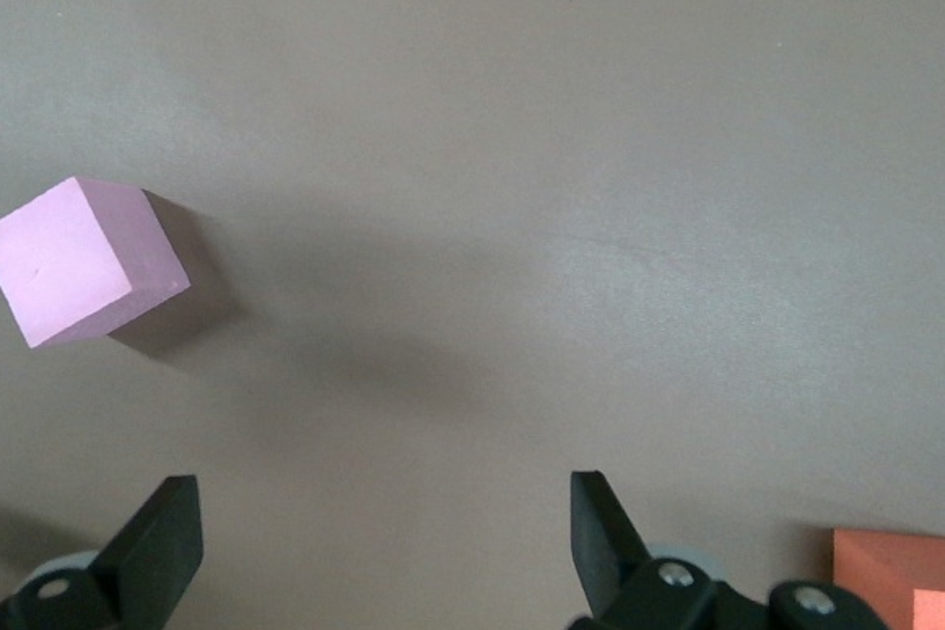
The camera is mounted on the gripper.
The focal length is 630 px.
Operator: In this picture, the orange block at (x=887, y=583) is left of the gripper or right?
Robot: right
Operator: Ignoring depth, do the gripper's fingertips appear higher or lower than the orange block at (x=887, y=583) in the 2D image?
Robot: higher
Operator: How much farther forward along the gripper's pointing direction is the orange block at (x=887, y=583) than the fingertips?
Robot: approximately 9.2cm
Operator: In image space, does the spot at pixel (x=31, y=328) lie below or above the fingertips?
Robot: above
